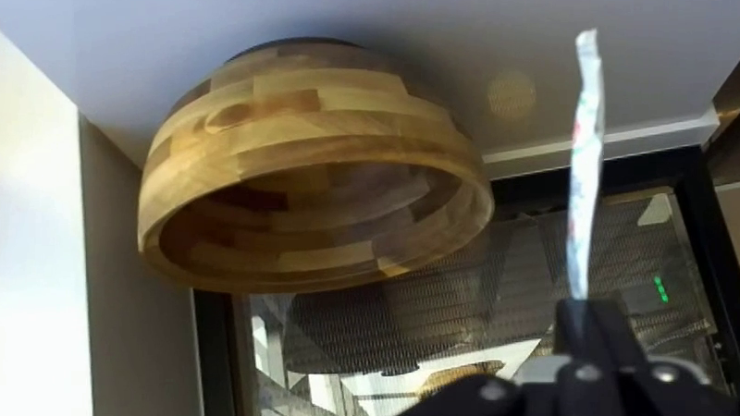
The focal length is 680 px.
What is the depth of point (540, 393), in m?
0.131
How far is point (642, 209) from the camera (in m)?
0.883
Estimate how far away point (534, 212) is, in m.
0.899
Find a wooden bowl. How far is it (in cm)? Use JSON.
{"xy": [314, 189], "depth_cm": 67.1}
